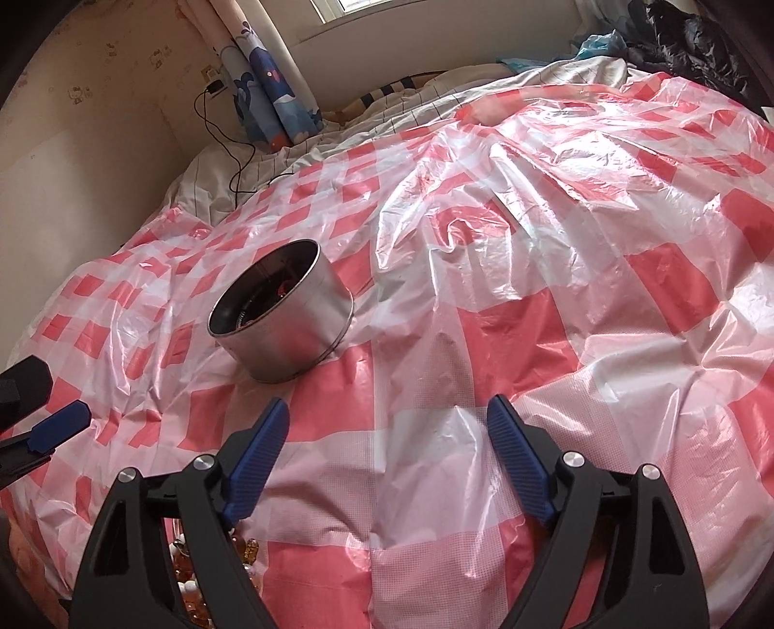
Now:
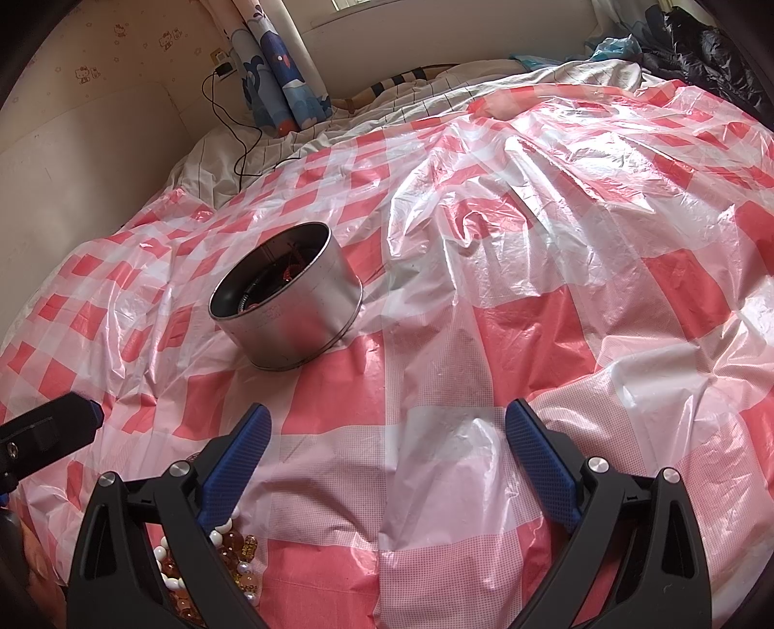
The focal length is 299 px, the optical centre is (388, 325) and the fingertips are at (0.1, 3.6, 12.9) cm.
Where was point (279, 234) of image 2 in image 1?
[272, 252]
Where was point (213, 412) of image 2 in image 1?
[215, 425]
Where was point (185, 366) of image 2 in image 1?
[187, 382]
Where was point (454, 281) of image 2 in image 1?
[436, 287]
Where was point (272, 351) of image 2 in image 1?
[269, 364]
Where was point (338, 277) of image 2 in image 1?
[328, 291]
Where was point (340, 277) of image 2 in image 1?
[331, 291]
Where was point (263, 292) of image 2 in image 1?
[259, 308]
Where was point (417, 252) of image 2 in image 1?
[404, 263]
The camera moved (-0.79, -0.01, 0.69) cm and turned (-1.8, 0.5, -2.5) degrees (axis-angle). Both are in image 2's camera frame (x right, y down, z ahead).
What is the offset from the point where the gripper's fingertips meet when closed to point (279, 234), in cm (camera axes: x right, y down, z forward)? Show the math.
Match in image 1: (272, 252)
Lens distortion: small
Without the rotation = (272, 252) rotated by (1.8, -0.5, 2.5) degrees = (272, 237)
Disparity in x = 272 - 279 = -7 px, too small to triangulate
Depth ≈ 21.6 cm
Right of the camera ≈ -8.6 cm
Down from the camera ≈ -7.1 cm
Offset = (right, down, depth) - fingertips = (-8.6, -7.1, 21.6) - (0.1, 3.6, 12.9) = (-8.7, -10.7, 8.7) cm
Would the fingertips close on that exact spot? no
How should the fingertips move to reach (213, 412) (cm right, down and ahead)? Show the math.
Match in image 1: (215, 425)
Lens distortion: too large to triangulate
Depth ≈ 16.7 cm
Right of the camera ≈ -11.7 cm
Down from the camera ≈ 5.8 cm
Offset = (right, down, depth) - fingertips = (-11.7, 5.8, 16.7) - (0.1, 3.6, 12.9) = (-11.8, 2.2, 3.8) cm
Would the fingertips close on that exact spot? no
